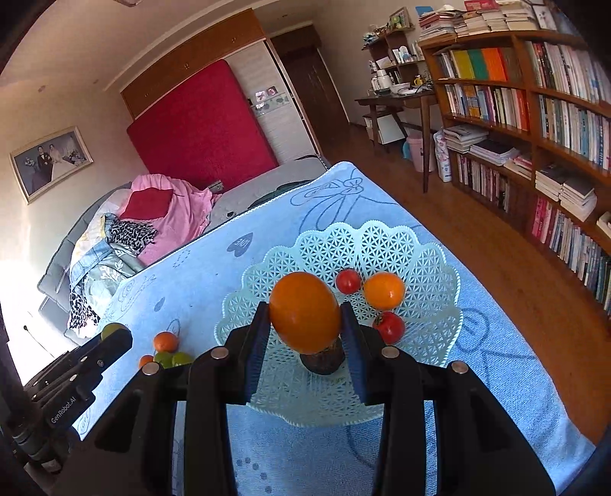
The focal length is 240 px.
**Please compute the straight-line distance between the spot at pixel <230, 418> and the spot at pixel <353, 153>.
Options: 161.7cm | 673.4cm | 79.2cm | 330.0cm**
330.0cm

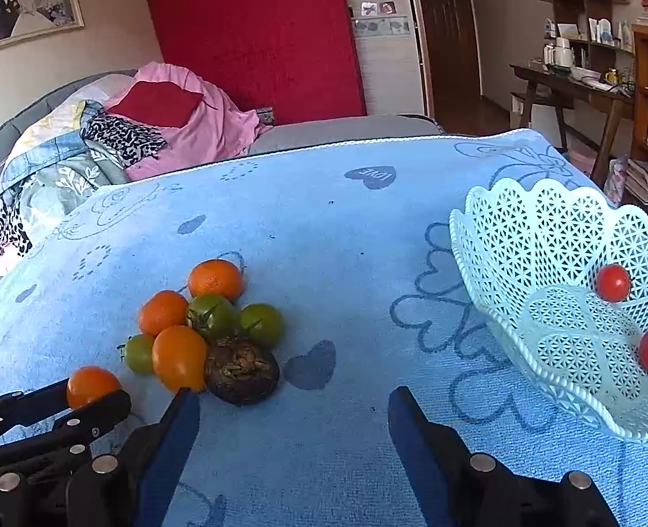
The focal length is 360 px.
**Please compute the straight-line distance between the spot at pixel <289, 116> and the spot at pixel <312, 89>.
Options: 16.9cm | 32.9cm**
32.9cm

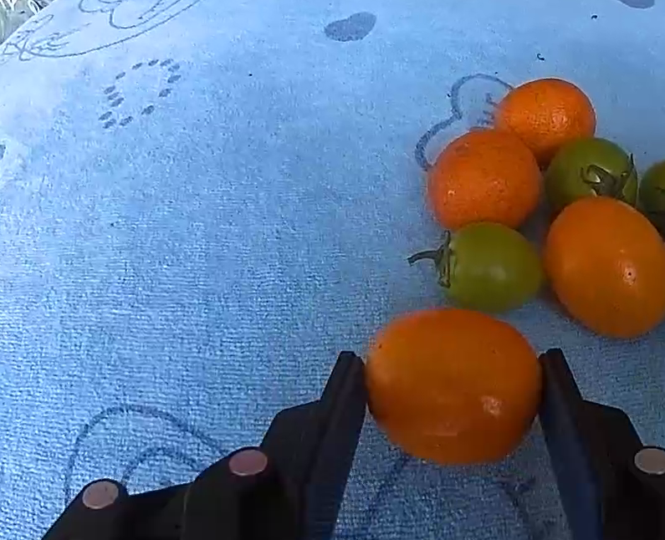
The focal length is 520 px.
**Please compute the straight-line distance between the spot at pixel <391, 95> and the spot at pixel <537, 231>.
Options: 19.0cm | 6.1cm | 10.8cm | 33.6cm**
10.8cm

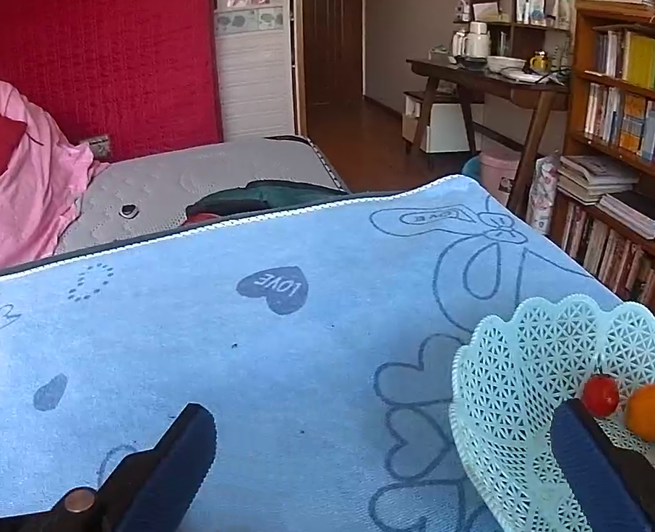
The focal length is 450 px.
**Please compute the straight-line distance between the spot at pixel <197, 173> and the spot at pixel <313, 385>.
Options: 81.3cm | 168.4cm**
168.4cm

